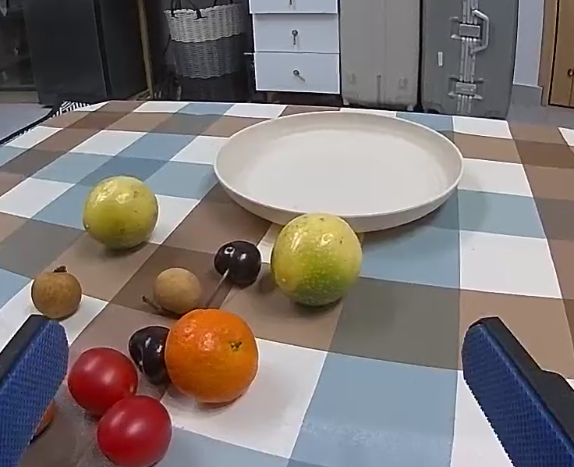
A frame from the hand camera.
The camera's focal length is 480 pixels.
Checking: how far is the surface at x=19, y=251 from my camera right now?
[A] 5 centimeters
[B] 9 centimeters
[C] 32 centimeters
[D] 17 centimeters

[C] 32 centimeters

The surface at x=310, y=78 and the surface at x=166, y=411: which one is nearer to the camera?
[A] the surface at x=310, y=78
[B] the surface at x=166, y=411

[B] the surface at x=166, y=411

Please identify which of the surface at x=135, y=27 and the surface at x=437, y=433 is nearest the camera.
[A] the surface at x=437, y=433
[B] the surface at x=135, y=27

[A] the surface at x=437, y=433

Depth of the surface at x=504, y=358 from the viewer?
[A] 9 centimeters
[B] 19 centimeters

[A] 9 centimeters

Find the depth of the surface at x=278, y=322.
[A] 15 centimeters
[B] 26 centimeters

[B] 26 centimeters

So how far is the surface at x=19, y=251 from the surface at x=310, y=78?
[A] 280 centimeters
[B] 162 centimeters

[B] 162 centimeters

